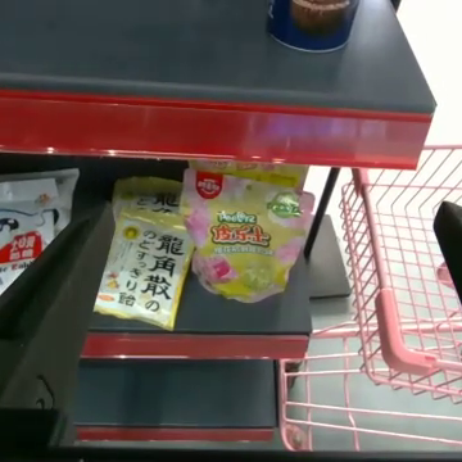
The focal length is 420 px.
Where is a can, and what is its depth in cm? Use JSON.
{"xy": [308, 23], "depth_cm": 29.8}
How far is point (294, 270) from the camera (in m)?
0.70
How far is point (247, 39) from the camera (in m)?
0.32
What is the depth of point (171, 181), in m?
0.76
